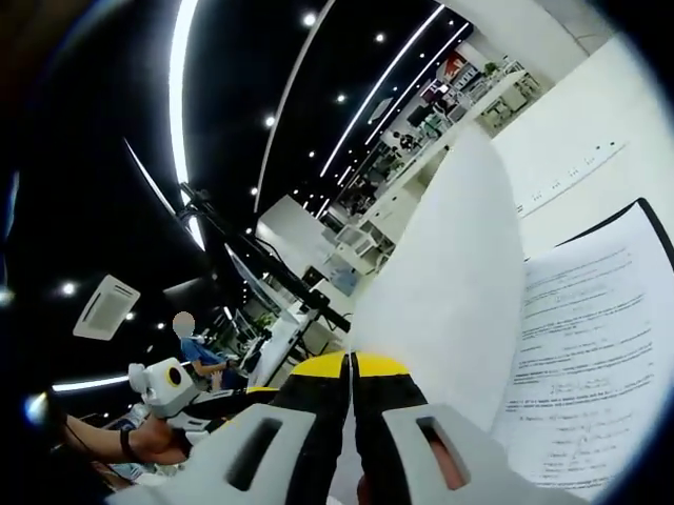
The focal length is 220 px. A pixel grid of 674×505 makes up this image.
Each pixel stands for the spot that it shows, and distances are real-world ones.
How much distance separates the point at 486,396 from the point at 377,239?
3169 millimetres

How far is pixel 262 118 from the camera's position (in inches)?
103.22

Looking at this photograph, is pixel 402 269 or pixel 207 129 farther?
pixel 207 129

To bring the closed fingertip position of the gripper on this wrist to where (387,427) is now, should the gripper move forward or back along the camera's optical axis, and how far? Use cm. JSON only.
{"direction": "back", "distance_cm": 7.5}

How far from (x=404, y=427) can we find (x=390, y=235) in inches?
113.04

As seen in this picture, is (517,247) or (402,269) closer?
(517,247)

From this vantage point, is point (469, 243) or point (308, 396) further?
point (469, 243)

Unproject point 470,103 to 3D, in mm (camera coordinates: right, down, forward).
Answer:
(1666, -2058, 2088)

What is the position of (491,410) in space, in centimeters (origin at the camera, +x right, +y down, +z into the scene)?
(12.4, 13.0, 12.4)

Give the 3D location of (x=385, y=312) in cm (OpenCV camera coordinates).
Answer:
(9.2, 12.5, 48.7)

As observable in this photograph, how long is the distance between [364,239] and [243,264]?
2.877m

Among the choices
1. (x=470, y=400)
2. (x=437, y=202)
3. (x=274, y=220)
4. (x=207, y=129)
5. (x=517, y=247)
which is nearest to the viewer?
(x=470, y=400)

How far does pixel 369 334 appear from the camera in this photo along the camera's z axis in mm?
478

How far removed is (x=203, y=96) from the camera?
1.589 m

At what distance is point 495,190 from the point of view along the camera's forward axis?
0.402 meters

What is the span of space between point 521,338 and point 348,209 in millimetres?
5060

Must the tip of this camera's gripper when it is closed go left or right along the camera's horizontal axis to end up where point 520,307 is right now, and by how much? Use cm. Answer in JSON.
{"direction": "right", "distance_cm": 18.0}

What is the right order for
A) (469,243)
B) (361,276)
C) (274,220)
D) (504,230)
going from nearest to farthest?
(504,230) → (469,243) → (361,276) → (274,220)

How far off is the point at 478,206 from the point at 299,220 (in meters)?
4.531

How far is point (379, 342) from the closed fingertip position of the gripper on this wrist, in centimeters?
30.7

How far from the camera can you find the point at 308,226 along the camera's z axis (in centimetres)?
468.6

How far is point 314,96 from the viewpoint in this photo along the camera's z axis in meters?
3.141

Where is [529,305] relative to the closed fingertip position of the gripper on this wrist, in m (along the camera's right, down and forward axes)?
(0.184, -0.013, 0.041)

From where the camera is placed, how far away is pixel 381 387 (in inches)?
2.89

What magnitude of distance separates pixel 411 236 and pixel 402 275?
9.41 inches

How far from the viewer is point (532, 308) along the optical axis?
0.160 metres

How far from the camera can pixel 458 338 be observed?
0.237 meters
